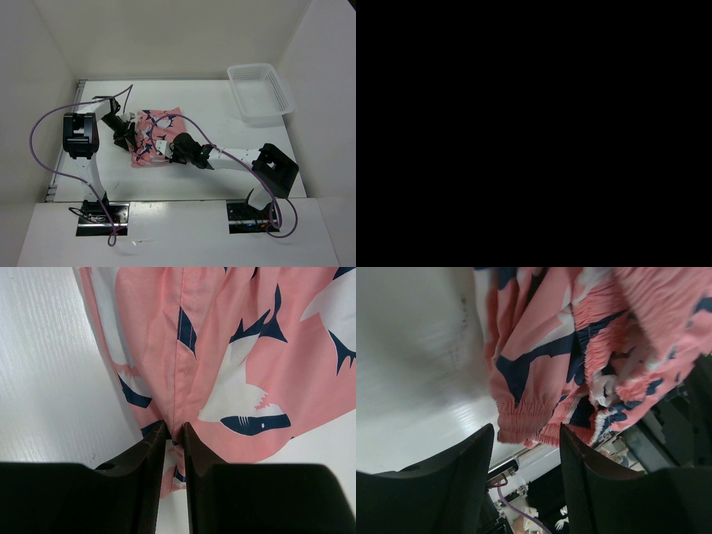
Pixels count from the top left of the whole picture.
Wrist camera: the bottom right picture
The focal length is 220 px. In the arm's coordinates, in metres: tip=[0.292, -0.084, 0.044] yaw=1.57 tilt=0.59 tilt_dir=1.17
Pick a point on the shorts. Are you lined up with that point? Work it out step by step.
Shorts: pixel (523, 428)
Going straight down, the gripper lands at: (500, 386)
Gap right in the picture ~ -0.003 m
Gap up in the picture ~ 0.014 m (measured parallel to the ground, though from here the point appears below the landing spot)
Picture right, in the arm's axes = (cos(yaw), sin(yaw)) = (cos(1.57), sin(1.57)) = (0.001, 1.000)
Picture up, in the arm's axes = (-sin(yaw), cos(yaw)) = (-1.000, 0.001)
Move = gap right * picture right + gap up * picture up = -0.003 * (0.001, 1.000) + 0.014 * (-1.000, 0.001) = (-0.014, -0.003) m
New position = tip + move = (0.292, -0.084) + (-0.014, -0.003) = (0.278, -0.087) m
Length of the move = sqrt((-0.014)**2 + (-0.003)**2) = 0.014 m
Lined up (within 0.02 m)? 0.014 < 0.02, so yes
